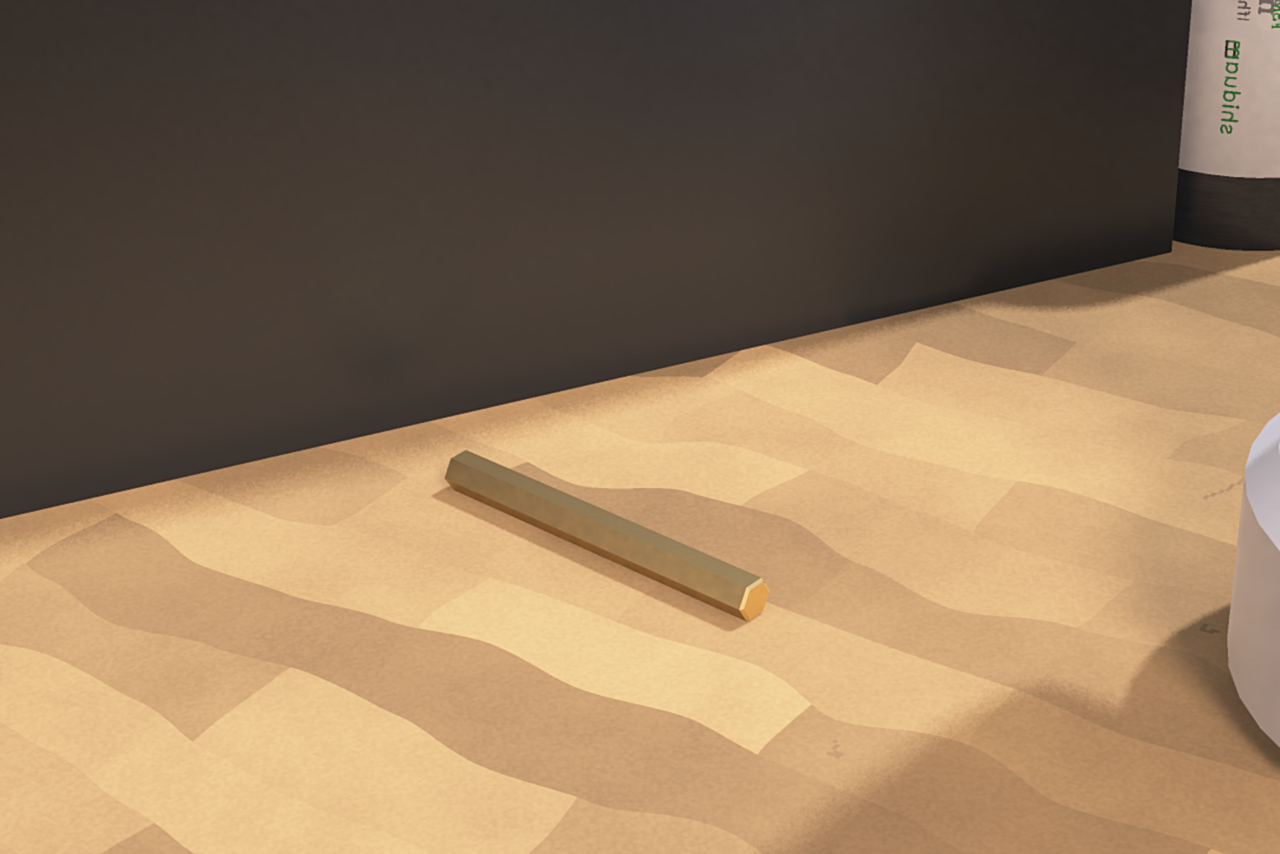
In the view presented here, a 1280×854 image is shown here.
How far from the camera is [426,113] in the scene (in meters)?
0.370

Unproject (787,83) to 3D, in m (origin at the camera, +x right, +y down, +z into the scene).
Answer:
(0.025, -0.058, 0.394)

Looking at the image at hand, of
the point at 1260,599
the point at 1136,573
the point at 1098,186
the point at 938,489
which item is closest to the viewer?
the point at 1260,599

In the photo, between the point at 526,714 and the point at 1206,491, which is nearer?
the point at 526,714

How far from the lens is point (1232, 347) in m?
0.408

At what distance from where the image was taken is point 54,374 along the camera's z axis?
1.194 ft

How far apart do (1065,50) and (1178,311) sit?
0.168 ft

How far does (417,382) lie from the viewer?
1.281ft

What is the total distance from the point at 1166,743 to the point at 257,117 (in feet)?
0.538

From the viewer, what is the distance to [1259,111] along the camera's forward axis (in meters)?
0.429

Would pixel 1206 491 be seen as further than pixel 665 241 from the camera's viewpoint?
No

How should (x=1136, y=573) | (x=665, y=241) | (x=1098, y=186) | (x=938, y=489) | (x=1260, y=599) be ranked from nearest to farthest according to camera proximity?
(x=1260, y=599) → (x=1136, y=573) → (x=938, y=489) → (x=665, y=241) → (x=1098, y=186)

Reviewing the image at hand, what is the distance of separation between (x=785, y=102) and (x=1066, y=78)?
5.6 centimetres

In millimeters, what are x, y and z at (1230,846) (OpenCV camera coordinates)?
(73, 52, 290)

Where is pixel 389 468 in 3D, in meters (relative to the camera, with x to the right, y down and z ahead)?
(-0.041, 0.007, 0.381)

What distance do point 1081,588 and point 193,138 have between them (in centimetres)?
14.9

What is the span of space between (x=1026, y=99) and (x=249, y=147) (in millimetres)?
140

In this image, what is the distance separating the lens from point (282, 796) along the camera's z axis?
0.306m

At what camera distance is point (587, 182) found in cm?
38.7

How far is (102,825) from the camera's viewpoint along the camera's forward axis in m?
0.302

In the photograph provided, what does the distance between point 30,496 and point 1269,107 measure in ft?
0.756

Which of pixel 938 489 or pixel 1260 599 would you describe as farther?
pixel 938 489

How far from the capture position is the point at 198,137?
1.169 ft
